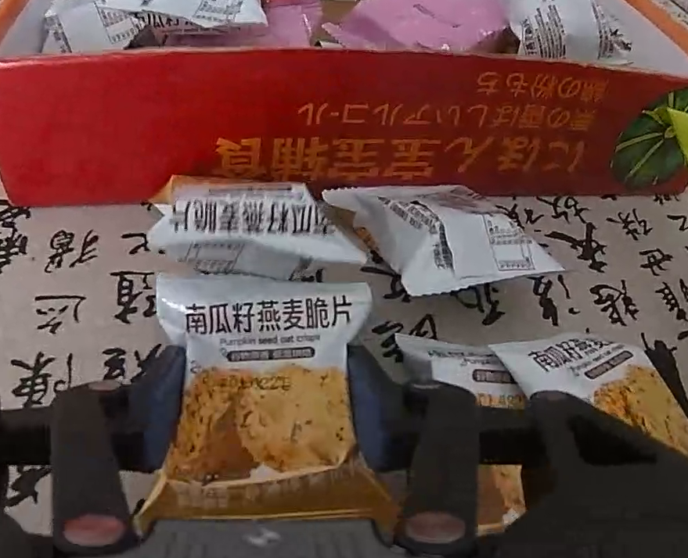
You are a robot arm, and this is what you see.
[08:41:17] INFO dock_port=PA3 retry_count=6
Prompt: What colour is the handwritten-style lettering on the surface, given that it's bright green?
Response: It's black, not green.

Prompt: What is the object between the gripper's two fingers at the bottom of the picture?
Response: A packet of pumpkin seed oat crisps

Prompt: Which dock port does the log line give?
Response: The log line gives the dock port as PA3.

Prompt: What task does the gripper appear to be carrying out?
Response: Picking up snack packets

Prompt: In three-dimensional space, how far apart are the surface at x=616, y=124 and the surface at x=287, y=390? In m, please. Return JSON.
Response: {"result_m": 0.174}

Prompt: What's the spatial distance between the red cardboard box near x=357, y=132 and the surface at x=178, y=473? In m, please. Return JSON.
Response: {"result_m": 0.132}

